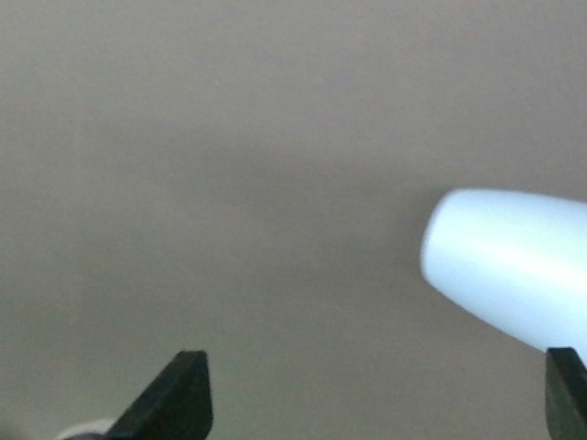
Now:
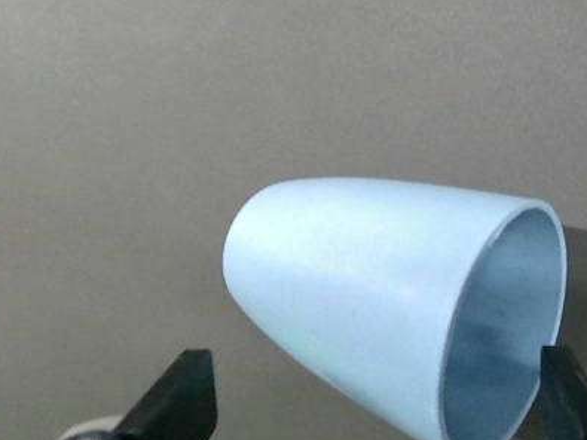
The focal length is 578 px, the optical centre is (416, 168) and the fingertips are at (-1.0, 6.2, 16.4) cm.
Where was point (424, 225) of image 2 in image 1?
out of view
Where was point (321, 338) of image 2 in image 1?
[535, 321]
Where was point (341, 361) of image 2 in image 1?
[554, 335]
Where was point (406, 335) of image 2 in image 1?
out of view
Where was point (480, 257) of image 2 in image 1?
out of view
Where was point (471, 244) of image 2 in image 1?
out of view
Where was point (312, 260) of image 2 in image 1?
[522, 268]
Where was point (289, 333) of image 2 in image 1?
[506, 316]
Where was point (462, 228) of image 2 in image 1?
out of view
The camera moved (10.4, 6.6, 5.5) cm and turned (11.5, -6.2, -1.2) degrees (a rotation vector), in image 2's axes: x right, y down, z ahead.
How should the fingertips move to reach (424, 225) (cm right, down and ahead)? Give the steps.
Match in image 1: out of view, so can't triangulate
Depth by eye ≈ 15.9 cm
Right of the camera = (x - centre x) × depth / focal length = (424 - 416) × 15.9 / 578 = 0.2 cm
Down from the camera = (y - centre y) × depth / focal length = (225 - 168) × 15.9 / 578 = 1.6 cm
From the fingertips = (right, down, depth) - fingertips = (0.2, 1.6, 15.9) - (-1.0, 6.2, 16.4) = (1.2, -4.6, -0.5) cm
Between the fingers? no
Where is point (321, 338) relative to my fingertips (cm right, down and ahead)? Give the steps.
Match in image 1: (535, 321)
Lens distortion: small
Without the rotation = (535, 321) rotated by (-11.5, 6.2, 1.2) degrees = (610, 465)
Shift in x = 610 - 321 = 289 px
Pixels from centre = 610 - 416 = 194 px
Depth = (focal length × move right - pixels from centre × move ahead) / shift = (578 × 10.4 - 194 × 5.5) / 289 = (6011.2 - 1067) / 289 = 4944.2 / 289 = 17.1 cm
Right of the camera = (x - centre x) × depth / focal length = (321 - 416) × 17.1 / 578 = -2.8 cm
Down from the camera = (y - centre y) × depth / focal length = (338 - 168) × 17.1 / 578 = 5.0 cm
From the fingertips = (right, down, depth) - fingertips = (-2.8, 5.0, 17.1) - (-1.0, 6.2, 16.4) = (-1.8, -1.2, 0.7) cm
Between the fingers? maybe
